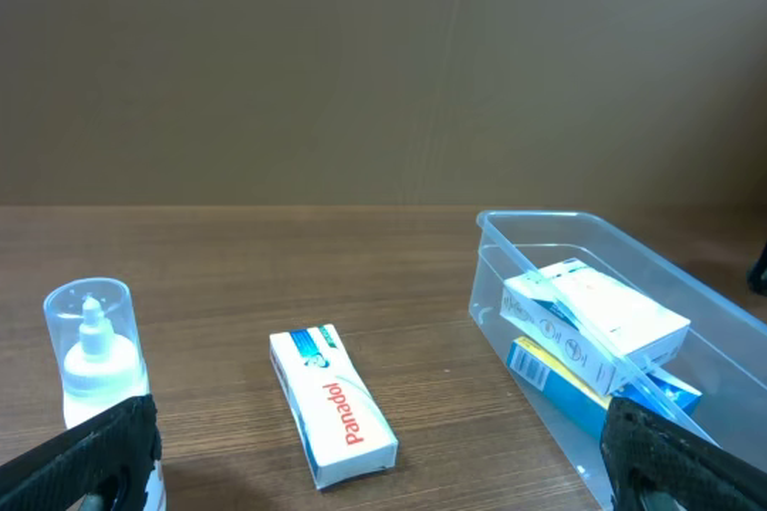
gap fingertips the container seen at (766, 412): 327 mm
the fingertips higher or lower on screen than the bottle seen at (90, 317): lower
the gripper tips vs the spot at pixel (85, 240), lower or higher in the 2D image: lower
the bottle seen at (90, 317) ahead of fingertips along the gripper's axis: 82 mm
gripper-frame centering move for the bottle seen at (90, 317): left: 116 mm, then down: 30 mm
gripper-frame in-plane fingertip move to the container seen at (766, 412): right: 249 mm, then down: 149 mm
